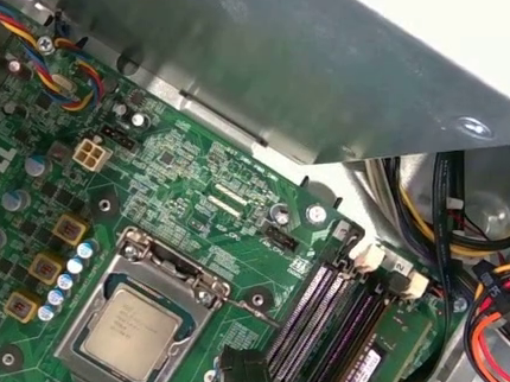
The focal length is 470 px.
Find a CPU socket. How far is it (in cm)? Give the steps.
Pixel: (148, 309)
Edge pixels: (93, 294), (187, 350)
Apparent size = sqrt((187 - 93)**2 + (350 - 294)**2) = 109 px
Real size ~ 4.5 cm
Distance = focal length * real size / apparent size = 470 * 4.5 / 109 = 19.4 cm
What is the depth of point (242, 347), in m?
0.198
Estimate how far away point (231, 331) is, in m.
0.198
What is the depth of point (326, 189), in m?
0.209
